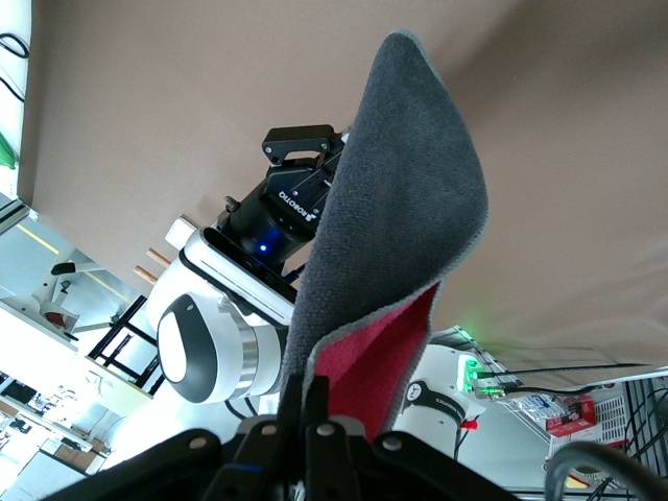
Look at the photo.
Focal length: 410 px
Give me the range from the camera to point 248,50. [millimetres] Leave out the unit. 573
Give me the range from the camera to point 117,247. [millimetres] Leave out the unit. 1101
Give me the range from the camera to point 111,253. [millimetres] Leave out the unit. 1131
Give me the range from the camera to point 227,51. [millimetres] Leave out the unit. 587
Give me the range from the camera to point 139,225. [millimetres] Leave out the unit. 987
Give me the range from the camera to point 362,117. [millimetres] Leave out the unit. 204
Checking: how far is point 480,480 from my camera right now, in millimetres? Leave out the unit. 95
